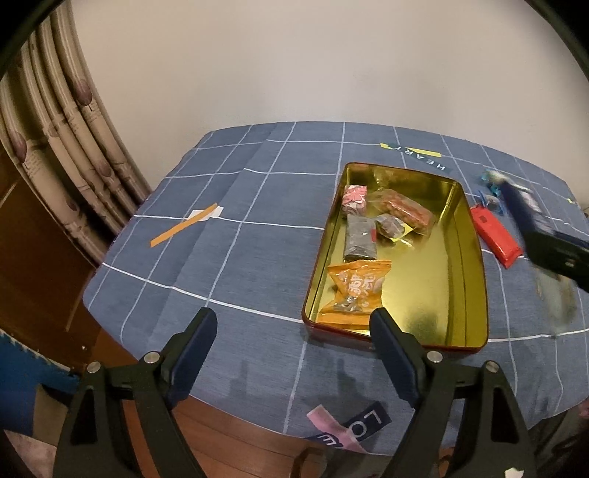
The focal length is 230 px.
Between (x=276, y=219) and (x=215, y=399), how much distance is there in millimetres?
243

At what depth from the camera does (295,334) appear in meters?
0.218

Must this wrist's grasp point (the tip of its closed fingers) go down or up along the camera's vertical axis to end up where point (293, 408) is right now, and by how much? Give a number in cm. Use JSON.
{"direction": "down", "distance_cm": 11.0}

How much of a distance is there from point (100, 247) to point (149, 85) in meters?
0.660

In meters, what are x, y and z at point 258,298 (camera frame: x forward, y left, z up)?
(0.249, 0.039, -0.054)

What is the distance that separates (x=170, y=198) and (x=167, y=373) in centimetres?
42.3

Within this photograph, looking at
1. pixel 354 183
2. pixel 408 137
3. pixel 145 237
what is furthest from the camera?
pixel 408 137

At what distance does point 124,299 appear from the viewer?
0.270 metres

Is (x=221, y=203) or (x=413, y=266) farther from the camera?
(x=221, y=203)

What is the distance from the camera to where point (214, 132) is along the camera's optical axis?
57.1 cm

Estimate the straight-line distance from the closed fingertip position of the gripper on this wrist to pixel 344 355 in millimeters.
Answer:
105

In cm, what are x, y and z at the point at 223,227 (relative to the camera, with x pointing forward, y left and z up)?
(32.0, 10.2, 3.3)

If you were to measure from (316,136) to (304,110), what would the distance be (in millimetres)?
109

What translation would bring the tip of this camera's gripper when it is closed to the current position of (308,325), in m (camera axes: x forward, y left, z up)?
(0.047, -0.012, -0.026)

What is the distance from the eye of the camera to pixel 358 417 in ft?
0.507

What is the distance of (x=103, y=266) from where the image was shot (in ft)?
1.056

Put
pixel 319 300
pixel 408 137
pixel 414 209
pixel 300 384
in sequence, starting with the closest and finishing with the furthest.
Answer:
1. pixel 300 384
2. pixel 319 300
3. pixel 414 209
4. pixel 408 137

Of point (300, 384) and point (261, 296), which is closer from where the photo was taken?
point (300, 384)

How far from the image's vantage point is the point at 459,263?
0.751 ft

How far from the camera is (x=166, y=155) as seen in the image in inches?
27.98

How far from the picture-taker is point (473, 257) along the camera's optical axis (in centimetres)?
19.5

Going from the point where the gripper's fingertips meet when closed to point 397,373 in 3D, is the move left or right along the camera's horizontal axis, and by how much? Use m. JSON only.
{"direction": "right", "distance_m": 0.041}

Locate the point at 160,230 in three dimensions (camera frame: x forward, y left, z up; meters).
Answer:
(0.348, 0.233, 0.035)

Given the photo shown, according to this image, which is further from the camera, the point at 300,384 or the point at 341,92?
the point at 341,92

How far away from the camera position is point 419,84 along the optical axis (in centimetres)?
34.9

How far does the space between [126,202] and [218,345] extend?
917mm

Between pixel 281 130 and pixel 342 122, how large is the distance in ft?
0.505
